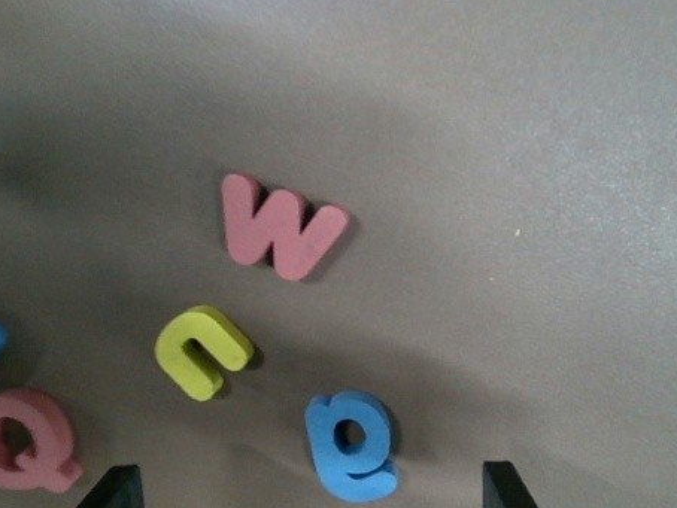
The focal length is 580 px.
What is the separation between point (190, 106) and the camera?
0.548ft

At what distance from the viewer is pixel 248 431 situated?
182 millimetres

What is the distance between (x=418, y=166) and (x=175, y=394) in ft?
0.34

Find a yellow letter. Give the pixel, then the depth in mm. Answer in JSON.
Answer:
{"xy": [203, 350], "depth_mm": 179}

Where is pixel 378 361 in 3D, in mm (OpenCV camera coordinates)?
(12, 32, 173)

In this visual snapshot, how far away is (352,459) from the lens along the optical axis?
171 mm

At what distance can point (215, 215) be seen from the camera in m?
0.17

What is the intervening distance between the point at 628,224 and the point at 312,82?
3.78 inches

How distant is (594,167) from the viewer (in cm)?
15.6

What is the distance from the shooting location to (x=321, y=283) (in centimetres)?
17.1

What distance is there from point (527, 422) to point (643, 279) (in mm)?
53

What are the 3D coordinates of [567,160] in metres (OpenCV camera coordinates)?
(0.063, -0.026, 0.156)

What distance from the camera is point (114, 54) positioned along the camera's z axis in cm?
16.7

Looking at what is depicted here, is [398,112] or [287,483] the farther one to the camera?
[287,483]

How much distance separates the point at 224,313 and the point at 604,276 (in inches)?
4.38

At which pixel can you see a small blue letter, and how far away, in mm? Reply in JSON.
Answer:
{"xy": [352, 449], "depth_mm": 174}

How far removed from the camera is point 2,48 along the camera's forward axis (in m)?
0.17

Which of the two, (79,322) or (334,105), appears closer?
(334,105)
